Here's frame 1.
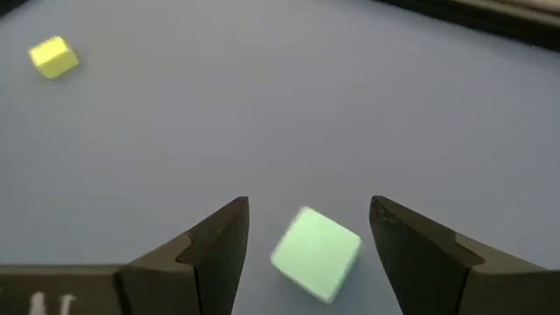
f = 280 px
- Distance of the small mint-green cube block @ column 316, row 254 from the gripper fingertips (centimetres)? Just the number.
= 2.3
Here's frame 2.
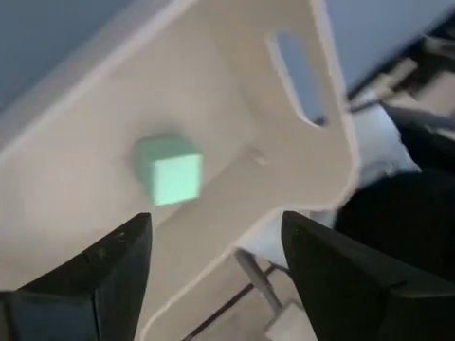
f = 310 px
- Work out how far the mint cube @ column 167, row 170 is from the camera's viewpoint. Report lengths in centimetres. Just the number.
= 18.0
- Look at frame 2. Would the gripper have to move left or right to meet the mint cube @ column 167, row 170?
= left
